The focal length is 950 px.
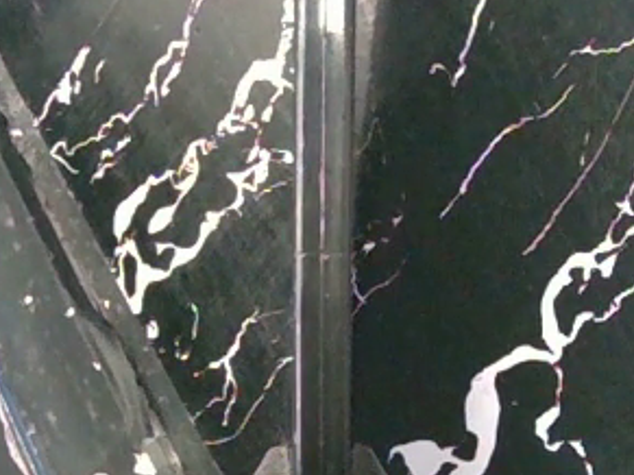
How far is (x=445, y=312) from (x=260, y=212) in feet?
0.264

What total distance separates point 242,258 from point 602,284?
0.132m

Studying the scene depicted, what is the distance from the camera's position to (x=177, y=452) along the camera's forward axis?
359mm

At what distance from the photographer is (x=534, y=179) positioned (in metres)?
0.268

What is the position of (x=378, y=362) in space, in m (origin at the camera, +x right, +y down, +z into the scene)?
(0.020, 0.040, 0.299)

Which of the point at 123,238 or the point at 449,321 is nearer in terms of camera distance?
the point at 449,321

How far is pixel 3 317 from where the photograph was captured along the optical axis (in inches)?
16.83

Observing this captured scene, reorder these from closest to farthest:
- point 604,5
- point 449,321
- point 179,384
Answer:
point 604,5
point 449,321
point 179,384

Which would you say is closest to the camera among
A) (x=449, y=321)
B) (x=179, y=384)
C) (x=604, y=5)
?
(x=604, y=5)

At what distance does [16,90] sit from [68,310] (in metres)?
0.101

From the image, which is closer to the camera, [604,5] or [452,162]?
[604,5]

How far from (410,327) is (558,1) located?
10.3 cm

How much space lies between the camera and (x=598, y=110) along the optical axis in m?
0.258

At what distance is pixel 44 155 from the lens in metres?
0.412

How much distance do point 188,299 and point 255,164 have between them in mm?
59

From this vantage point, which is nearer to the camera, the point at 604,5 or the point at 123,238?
the point at 604,5

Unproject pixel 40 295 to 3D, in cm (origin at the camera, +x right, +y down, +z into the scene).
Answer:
(-12.0, 2.6, 41.2)

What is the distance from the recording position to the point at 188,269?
353 millimetres

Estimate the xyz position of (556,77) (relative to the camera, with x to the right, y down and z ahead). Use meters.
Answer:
(0.066, -0.043, 0.265)

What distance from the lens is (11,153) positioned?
42.7cm

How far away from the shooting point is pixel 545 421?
0.263 meters

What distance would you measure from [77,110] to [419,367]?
0.190 meters

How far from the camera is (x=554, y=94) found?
10.45 inches
